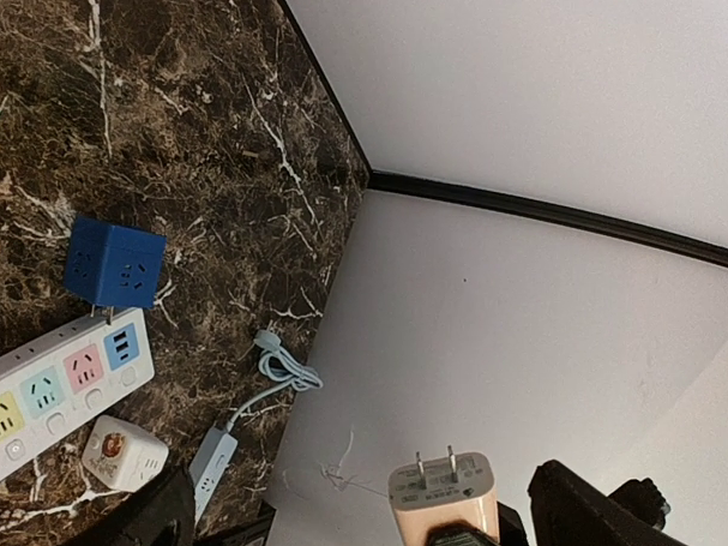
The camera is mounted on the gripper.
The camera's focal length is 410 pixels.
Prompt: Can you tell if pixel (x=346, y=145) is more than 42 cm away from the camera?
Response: yes

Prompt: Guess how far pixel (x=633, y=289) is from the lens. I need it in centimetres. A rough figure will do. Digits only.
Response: 68

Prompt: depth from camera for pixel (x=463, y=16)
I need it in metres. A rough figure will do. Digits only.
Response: 0.42

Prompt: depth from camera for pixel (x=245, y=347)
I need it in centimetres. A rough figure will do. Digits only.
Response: 54

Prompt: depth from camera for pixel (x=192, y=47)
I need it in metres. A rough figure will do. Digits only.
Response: 0.33

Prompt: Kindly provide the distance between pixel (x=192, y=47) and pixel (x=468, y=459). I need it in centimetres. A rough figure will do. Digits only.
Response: 40

